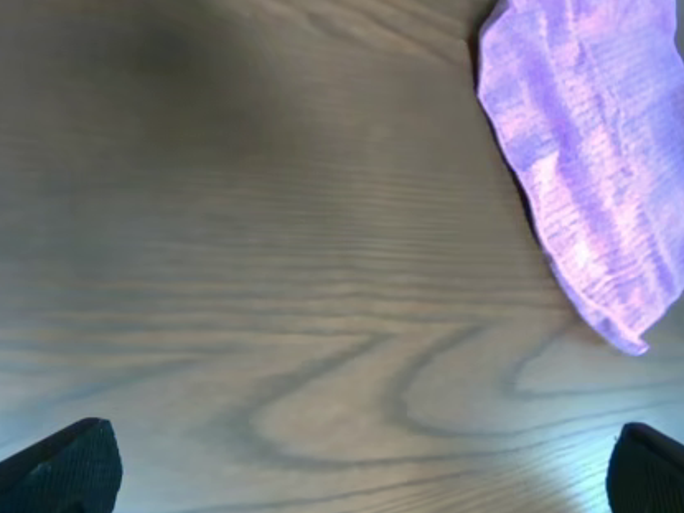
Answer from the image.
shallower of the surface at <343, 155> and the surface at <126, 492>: The surface at <126, 492>.
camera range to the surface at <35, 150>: 23.7 centimeters.
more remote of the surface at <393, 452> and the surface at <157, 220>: The surface at <393, 452>.
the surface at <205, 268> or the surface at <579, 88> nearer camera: The surface at <205, 268>.
